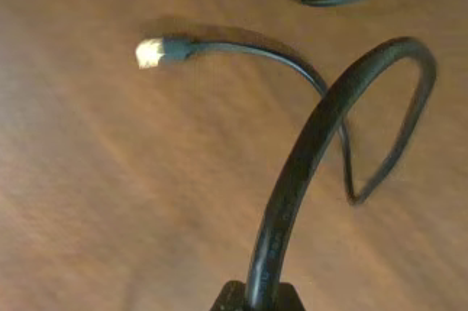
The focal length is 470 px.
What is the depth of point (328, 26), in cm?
32.5
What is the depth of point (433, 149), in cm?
33.6
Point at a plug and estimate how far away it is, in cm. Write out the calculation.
Pixel: (168, 48)
Edges: (137, 55), (194, 45)
Apparent span = sqrt((194 - 137)**2 + (55 - 45)**2) = 58 px
Real span ~ 3.8 cm
Distance = focal length * real span / apparent span = 470 * 3.8 / 58 = 30.8 cm
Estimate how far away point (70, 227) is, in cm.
30.8
